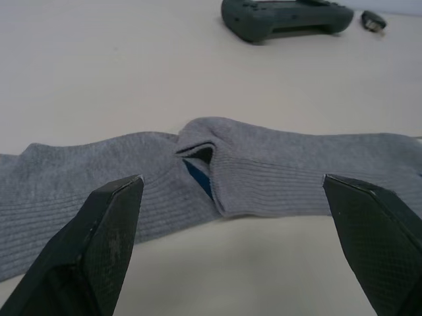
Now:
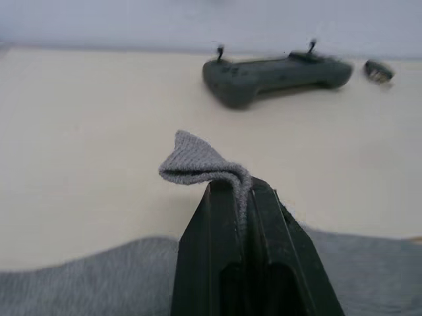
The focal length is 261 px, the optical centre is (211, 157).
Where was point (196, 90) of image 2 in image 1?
[214, 25]
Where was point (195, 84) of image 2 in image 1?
[212, 20]
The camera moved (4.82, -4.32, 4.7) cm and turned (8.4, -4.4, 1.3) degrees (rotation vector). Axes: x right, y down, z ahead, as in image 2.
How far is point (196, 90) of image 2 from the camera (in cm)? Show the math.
Same point in image 1: (214, 25)
Lens distortion: small
With the camera's turn undone = (214, 25) rotated by (-8.4, 4.4, -1.3) degrees = (231, 69)
Parallax in x = 231 - 196 = 35 px
Pixels from centre = 231 - 211 = 20 px
Depth = (focal length * move right - pixels from centre * move ahead) / parallax = (261 * 4.82 - 20 * 4.7) / 35 = (1258.02 - 94) / 35 = 1164.02 / 35 = 33.3 cm
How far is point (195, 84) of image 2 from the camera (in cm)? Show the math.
Same point in image 1: (212, 20)
Lens distortion: small
With the camera's turn undone = (212, 20) rotated by (-8.4, 4.4, -1.3) degrees = (229, 65)
Parallax in x = 229 - 195 = 34 px
Pixels from centre = 229 - 211 = 18 px
Depth = (focal length * move right - pixels from centre * move ahead) / parallax = (261 * 4.82 - 18 * 4.7) / 34 = (1258.02 - 84.6) / 34 = 1173.42 / 34 = 34.5 cm
